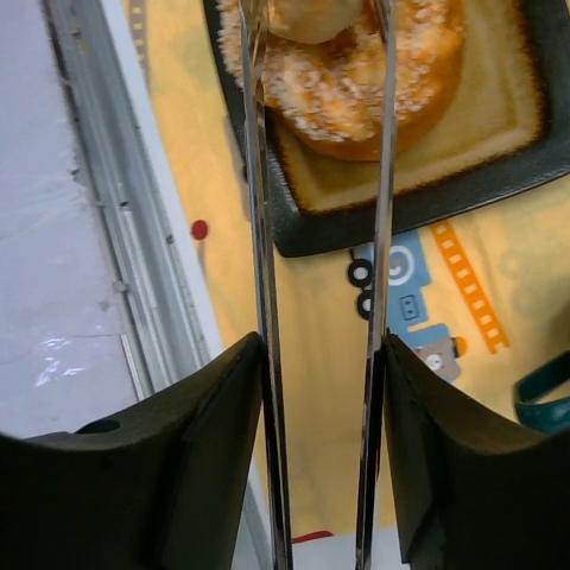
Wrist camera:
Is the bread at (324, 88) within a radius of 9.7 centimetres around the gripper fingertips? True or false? False.
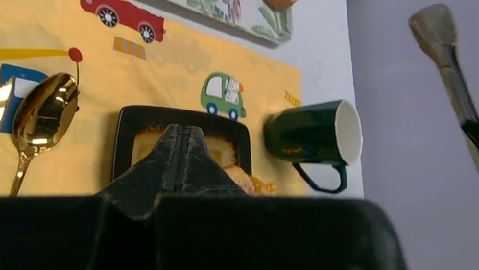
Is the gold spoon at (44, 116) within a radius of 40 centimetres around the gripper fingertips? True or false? True.
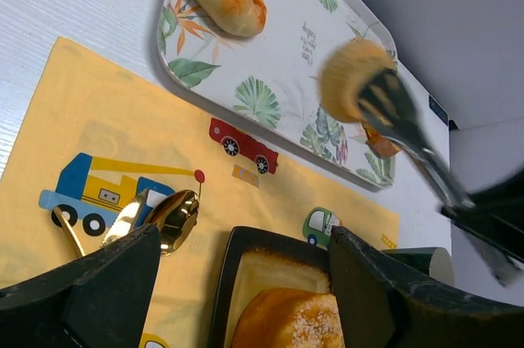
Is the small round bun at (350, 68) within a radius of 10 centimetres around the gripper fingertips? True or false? False.
